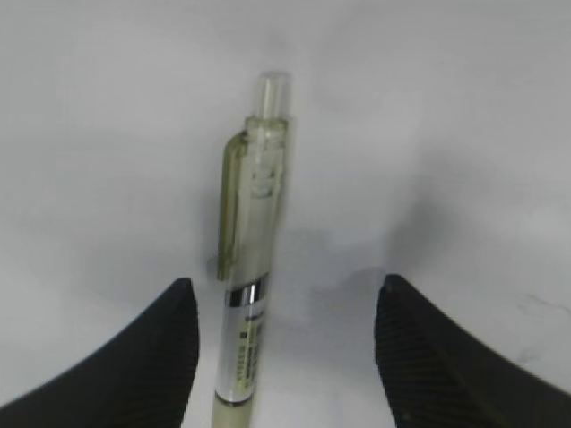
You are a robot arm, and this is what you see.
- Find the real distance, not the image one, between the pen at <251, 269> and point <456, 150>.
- Approximately 62 mm.
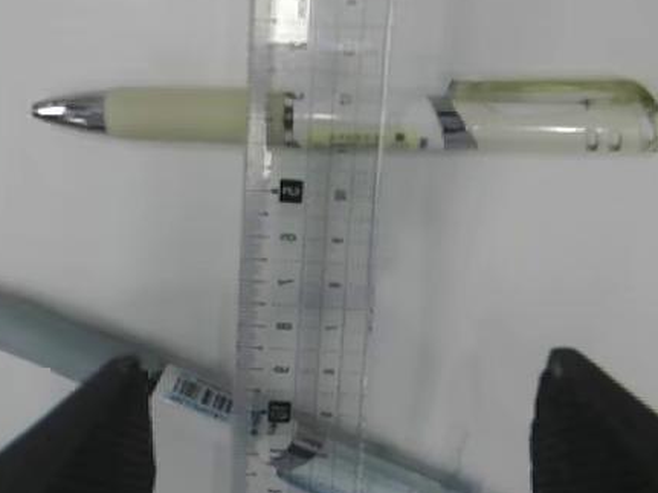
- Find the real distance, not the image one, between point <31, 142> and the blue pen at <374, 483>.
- Approximately 111 mm.
